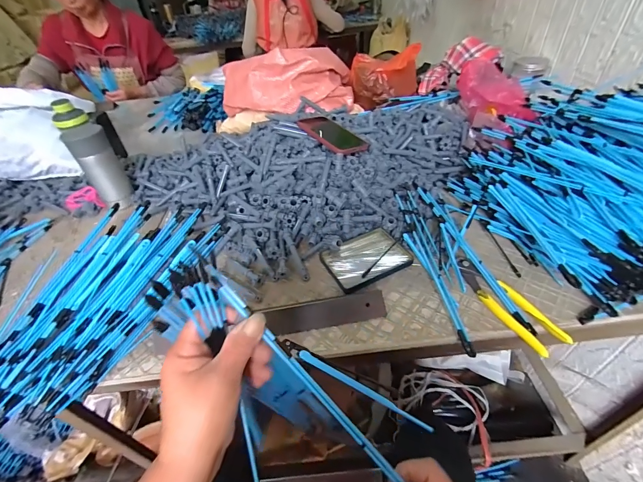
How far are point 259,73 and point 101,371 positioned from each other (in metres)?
0.700

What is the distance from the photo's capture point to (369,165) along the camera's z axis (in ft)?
2.011

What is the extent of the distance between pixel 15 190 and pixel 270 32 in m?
1.684

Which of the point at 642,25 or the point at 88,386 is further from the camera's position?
the point at 642,25

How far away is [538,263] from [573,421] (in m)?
0.761

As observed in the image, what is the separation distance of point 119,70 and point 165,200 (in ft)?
3.761

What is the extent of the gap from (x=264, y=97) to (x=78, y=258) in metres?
0.537

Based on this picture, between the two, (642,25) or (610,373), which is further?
(610,373)

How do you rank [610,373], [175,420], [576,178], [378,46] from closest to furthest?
[175,420]
[576,178]
[610,373]
[378,46]

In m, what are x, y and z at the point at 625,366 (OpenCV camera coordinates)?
(0.719, 0.297, 0.741)

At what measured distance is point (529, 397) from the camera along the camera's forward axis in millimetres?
1073

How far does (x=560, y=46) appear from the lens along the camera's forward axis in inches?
33.39

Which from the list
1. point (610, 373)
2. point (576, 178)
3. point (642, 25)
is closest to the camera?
point (576, 178)

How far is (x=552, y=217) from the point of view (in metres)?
0.468

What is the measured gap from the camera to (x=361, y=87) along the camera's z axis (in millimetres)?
864

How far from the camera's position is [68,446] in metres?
0.988

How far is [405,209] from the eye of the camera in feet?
1.846

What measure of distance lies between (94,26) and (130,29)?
13.6cm

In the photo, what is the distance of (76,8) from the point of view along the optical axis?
1212 millimetres

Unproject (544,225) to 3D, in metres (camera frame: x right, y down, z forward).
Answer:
(0.334, -0.023, 0.470)

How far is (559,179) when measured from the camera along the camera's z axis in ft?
1.589

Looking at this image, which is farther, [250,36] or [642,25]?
[250,36]

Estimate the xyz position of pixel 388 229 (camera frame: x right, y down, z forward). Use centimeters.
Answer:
(11.9, -2.0, 55.3)
